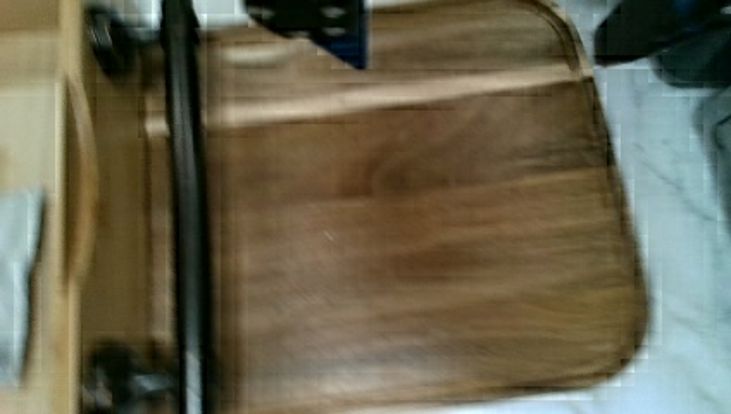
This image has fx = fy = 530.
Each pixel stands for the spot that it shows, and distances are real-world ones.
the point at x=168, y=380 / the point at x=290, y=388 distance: 8.7cm.
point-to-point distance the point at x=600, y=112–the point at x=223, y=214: 28.8cm.
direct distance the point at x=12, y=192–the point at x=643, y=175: 44.8cm.
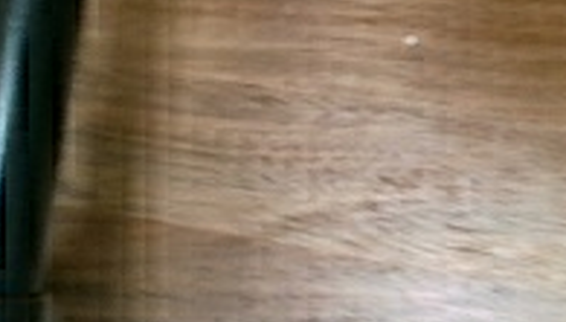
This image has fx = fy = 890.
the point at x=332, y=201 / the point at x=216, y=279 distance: 3.8cm.
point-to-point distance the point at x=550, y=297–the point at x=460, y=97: 5.7cm.
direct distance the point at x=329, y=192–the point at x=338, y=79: 3.1cm.
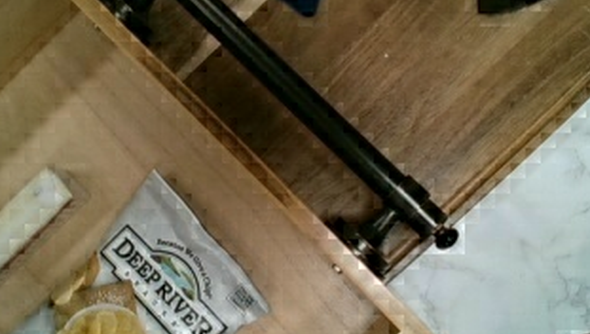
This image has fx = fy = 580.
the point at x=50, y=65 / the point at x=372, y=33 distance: 25.1cm.
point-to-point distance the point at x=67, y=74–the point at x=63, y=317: 18.3cm.
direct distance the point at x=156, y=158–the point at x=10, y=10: 14.1cm.
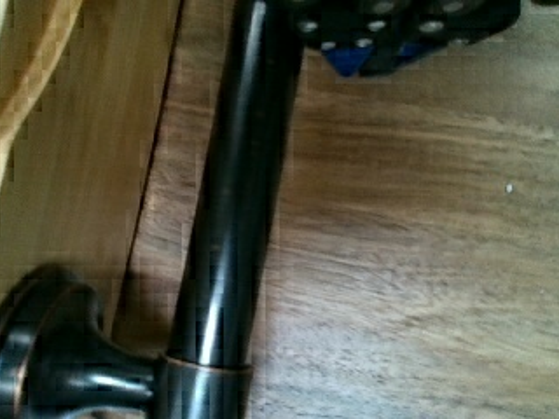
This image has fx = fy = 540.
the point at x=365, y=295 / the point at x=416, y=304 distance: 1.8cm.
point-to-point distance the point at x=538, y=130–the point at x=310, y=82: 8.8cm.
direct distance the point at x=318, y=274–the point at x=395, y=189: 4.4cm.
